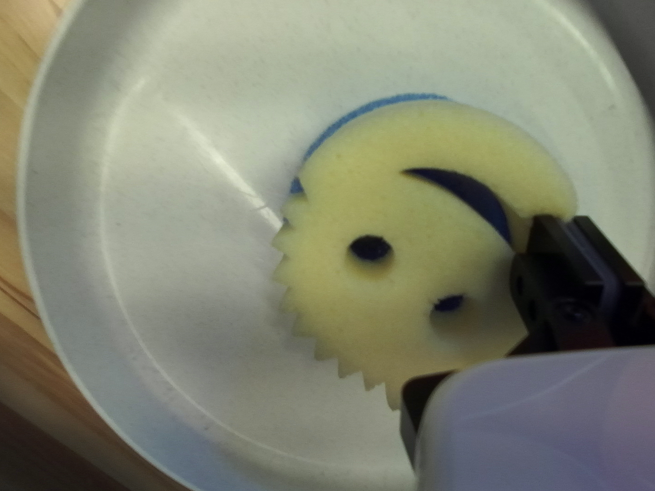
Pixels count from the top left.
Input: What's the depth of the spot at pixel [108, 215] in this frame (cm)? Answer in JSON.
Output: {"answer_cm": 18.6}
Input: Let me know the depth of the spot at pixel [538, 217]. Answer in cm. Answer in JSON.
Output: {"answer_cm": 14.3}
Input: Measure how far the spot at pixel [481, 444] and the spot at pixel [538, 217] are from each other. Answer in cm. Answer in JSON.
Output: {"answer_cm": 9.6}
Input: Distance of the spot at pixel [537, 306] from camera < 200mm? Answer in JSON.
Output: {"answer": true}
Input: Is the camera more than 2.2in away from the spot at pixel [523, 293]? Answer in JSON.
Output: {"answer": true}
